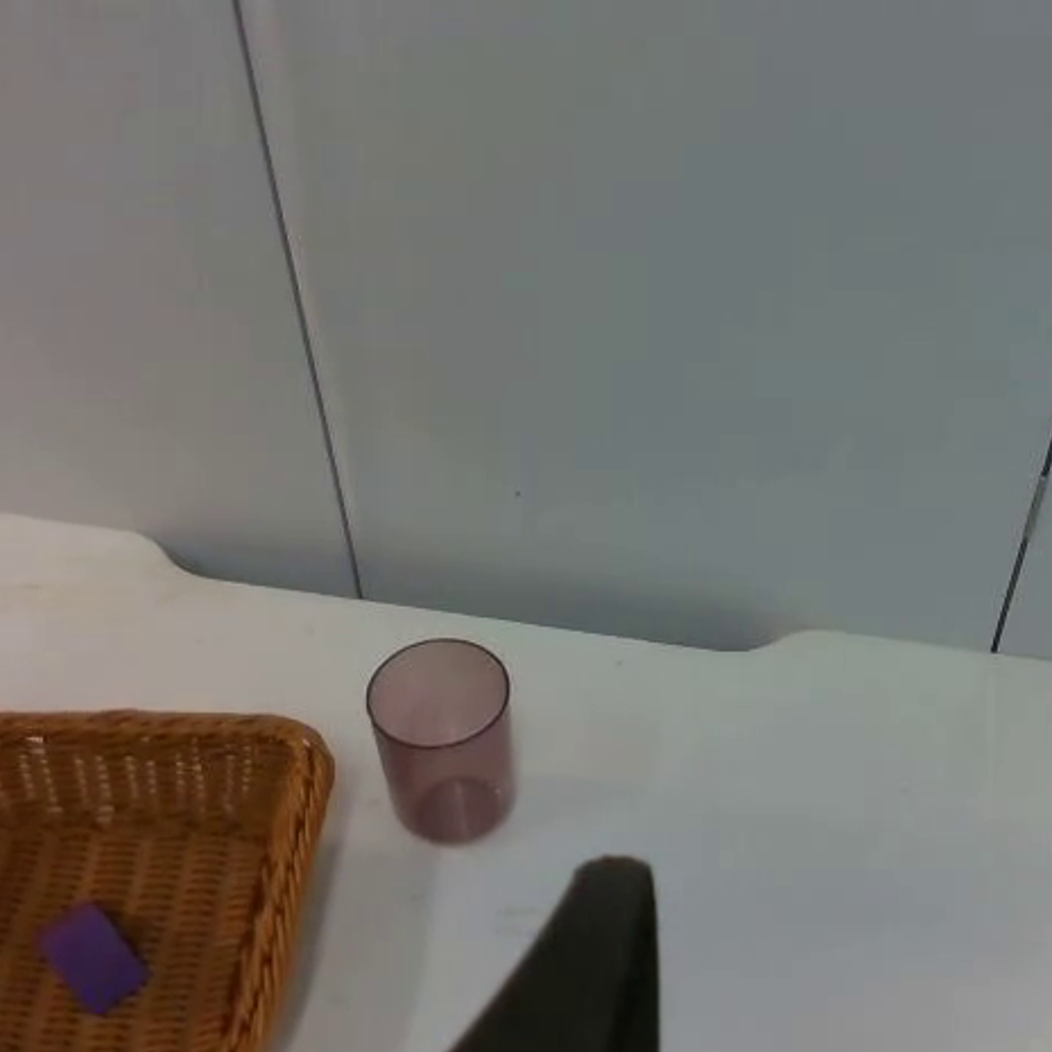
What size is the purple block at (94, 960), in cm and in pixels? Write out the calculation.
True size ≈ 4.7 cm
Opposite edges: (62, 919), (123, 998)
Size in the image = sqrt((123 - 62)^2 + (998 - 919)^2) = 100 px
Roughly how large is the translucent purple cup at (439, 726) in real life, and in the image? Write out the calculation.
True size ≈ 10.1 cm
Opposite edges: (437, 641), (443, 842)
Size in the image = sqrt((443 - 437)^2 + (842 - 641)^2) = 201 px
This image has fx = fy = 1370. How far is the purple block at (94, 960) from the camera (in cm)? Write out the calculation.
Distance = focal length * true size / size in the image = 1370 * 4.7 / 100 = 64.4 cm
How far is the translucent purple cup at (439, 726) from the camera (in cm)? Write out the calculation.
Distance = focal length * true size / size in the image = 1370 * 10.1 / 201 = 68.8 cm
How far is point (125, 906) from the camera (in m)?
0.674
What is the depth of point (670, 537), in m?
0.814
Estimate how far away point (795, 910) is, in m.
0.704
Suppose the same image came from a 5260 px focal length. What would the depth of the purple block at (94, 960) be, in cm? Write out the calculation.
Distance = focal length * true size / size in the image = 5260 * 4.7 / 100 = 247.2 cm
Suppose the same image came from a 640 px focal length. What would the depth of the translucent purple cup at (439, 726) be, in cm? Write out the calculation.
Distance = focal length * true size / size in the image = 640 * 10.1 / 201 = 32.2 cm
